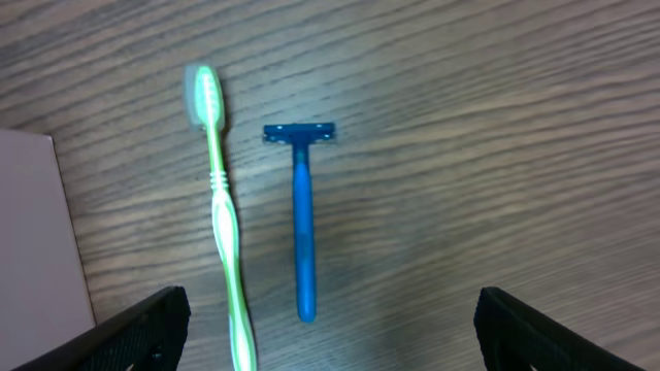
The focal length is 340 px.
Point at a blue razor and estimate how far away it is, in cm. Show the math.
Pixel: (296, 134)
Opposite edges: (299, 124), (299, 316)
Apparent size = 316 − 124 = 192 px
Physical size ≈ 11.1 cm
Distance from the camera = focal length × physical size / apparent size = 340 × 11.1 / 192 = 19.7 cm
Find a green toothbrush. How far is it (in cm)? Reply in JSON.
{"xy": [202, 94], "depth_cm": 17.4}
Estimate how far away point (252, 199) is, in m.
0.197
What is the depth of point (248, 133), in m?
0.196
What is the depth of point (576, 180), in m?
0.210
